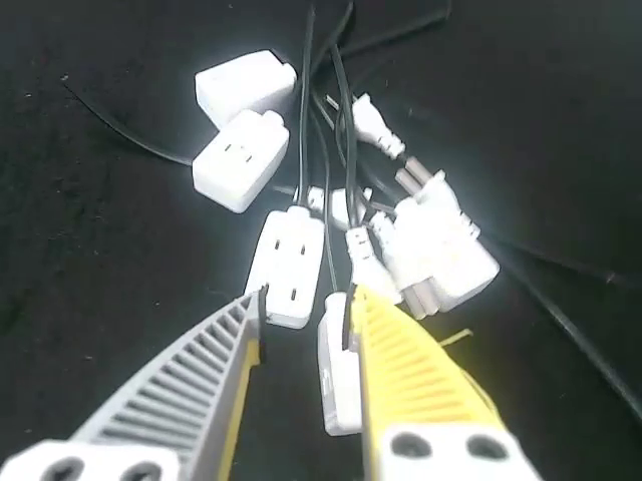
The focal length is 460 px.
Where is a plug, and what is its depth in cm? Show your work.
Location: (339, 378)
Edges: (332, 294), (345, 434)
Span in the image = sqrt((345 - 332)**2 + (434 - 294)**2) = 141 px
Actual span ~ 5.8 cm
Depth = focal length * actual span / span in the image = 460 * 5.8 / 141 = 18.9 cm
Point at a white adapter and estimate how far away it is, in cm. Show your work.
Location: (242, 159)
Edges: (216, 136), (270, 177)
Span in the image = sqrt((270 - 216)**2 + (177 - 136)**2) = 68 px
Actual span ~ 3.3 cm
Depth = focal length * actual span / span in the image = 460 * 3.3 / 68 = 22.3 cm
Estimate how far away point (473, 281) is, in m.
0.209
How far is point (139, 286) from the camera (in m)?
0.210
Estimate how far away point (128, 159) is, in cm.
23.9
